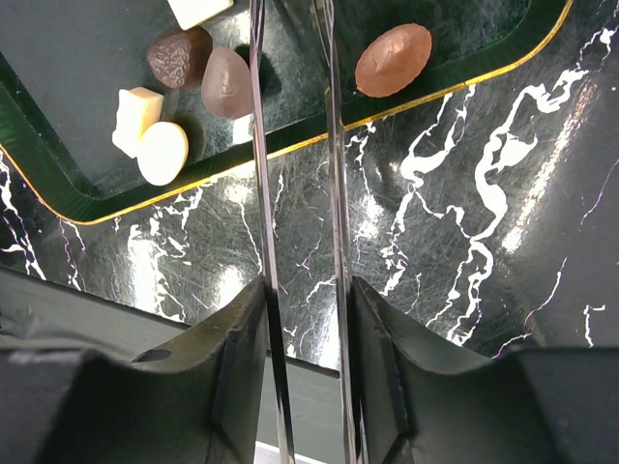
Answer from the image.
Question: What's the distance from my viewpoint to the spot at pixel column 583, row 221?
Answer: 210mm.

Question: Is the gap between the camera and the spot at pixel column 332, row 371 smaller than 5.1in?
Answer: No.

